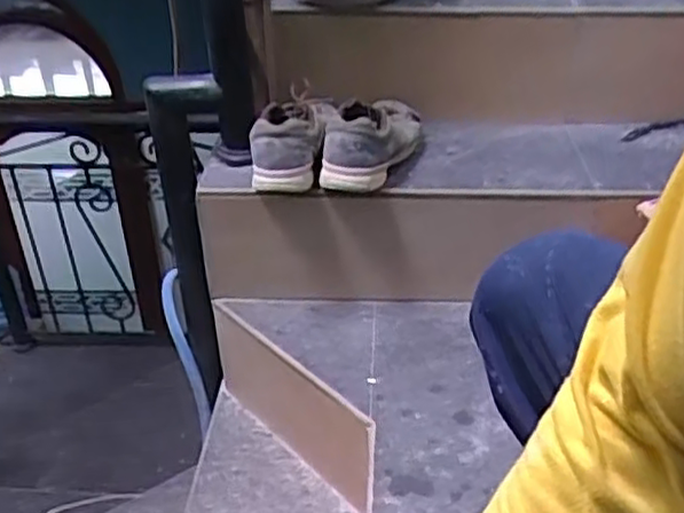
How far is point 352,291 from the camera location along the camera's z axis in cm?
120.0

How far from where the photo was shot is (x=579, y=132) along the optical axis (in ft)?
4.277

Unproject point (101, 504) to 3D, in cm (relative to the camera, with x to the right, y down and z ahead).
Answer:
(-46.0, 47.4, 148.1)

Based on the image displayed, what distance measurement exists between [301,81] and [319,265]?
0.909 ft

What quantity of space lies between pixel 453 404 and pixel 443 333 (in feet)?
0.468

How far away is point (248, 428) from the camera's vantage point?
4.184 ft

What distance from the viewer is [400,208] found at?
1.130 m

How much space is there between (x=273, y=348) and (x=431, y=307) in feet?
0.836

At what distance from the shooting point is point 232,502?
3.748 feet

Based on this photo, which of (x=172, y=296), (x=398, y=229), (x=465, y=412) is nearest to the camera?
(x=465, y=412)

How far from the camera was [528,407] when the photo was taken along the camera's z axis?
0.534 meters

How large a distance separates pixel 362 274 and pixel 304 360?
0.522ft

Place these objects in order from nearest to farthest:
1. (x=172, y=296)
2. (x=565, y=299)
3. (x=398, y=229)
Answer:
(x=565, y=299), (x=398, y=229), (x=172, y=296)

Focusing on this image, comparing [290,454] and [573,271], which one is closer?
[573,271]

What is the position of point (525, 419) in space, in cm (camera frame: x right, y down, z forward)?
(12.9, 11.5, 53.7)

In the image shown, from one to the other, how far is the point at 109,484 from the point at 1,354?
33.47 inches

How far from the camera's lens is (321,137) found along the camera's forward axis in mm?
1120

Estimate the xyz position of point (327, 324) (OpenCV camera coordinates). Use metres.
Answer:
(-0.023, 0.105, 1.185)

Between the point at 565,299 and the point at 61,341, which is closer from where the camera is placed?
the point at 565,299

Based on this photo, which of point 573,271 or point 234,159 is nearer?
point 573,271

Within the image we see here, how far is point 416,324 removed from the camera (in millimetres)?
1172

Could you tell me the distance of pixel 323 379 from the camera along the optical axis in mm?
1076

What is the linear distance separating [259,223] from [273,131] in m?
0.173
